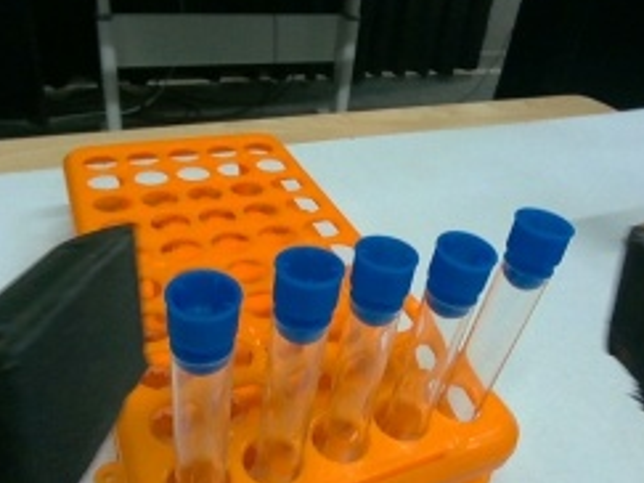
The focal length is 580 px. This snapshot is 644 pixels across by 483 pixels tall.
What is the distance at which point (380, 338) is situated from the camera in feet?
0.499

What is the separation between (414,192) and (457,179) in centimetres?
4.6

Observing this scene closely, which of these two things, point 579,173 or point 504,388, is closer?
point 504,388

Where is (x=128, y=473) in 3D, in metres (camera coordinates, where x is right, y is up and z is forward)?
(-0.056, -0.067, 0.166)

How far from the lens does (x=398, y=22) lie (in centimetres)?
243.6

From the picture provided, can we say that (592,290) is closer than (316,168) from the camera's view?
Yes

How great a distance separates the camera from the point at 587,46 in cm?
137.0

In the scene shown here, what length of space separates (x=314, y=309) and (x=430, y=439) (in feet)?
0.263

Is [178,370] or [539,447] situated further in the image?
[539,447]

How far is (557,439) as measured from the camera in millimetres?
250

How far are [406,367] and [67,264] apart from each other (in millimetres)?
122

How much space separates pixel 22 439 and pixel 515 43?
5.584 feet

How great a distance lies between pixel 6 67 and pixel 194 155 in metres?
1.482

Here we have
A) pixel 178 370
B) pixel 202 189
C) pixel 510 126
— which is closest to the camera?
pixel 178 370

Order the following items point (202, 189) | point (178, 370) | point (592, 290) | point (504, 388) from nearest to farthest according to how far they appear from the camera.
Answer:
point (178, 370)
point (504, 388)
point (202, 189)
point (592, 290)

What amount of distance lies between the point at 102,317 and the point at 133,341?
0.011m

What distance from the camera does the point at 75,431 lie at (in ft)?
0.229

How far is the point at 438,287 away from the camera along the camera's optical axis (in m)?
0.152

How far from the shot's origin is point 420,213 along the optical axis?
398 mm

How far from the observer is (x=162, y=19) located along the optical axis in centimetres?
162.5

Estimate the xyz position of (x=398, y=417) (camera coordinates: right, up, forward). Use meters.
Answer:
(0.024, -0.056, 0.182)

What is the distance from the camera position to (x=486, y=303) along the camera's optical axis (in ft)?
0.569

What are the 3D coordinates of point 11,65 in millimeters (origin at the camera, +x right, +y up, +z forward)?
(-823, 468, 1520)
